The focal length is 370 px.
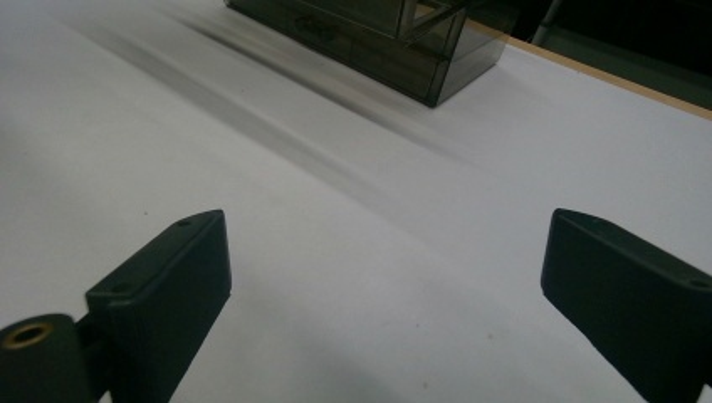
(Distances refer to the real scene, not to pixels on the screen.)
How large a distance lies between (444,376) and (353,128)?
0.15 m

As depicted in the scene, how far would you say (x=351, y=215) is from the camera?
0.594 feet

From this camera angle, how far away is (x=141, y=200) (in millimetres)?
168

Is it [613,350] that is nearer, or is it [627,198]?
[613,350]

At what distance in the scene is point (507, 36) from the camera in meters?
0.33

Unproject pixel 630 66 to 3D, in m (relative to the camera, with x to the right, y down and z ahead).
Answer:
(1.107, -0.543, 1.456)

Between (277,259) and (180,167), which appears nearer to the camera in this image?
(277,259)

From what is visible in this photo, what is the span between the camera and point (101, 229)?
15.4 cm

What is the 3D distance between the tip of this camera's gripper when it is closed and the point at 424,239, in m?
0.07

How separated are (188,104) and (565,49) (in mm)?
1743

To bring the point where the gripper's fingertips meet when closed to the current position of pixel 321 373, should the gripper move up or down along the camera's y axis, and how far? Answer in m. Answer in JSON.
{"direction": "down", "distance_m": 0.053}

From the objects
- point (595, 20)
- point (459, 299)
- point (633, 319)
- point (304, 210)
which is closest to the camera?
point (633, 319)

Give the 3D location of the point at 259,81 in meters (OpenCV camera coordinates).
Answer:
(-0.068, -0.085, 0.259)

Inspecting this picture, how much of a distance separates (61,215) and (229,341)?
0.315 ft

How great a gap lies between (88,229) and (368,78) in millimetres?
213

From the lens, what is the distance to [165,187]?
0.18 meters

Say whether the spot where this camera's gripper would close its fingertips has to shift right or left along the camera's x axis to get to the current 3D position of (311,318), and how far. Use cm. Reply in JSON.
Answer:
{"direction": "left", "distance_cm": 2.6}

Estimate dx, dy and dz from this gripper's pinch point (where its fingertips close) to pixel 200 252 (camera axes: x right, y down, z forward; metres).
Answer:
(-0.042, 0.005, -0.034)

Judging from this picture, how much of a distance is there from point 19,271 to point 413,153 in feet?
0.64

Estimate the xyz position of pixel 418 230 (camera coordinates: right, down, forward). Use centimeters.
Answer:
(3.1, 1.5, 18.1)

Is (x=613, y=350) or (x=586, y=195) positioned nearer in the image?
(x=613, y=350)

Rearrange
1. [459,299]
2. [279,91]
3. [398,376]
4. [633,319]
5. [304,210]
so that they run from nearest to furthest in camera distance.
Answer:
[633,319] < [398,376] < [459,299] < [304,210] < [279,91]

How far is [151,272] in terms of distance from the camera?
0.212 feet

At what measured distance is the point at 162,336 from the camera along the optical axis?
0.07 metres

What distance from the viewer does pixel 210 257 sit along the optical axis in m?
0.08

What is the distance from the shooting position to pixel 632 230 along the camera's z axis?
0.21 meters
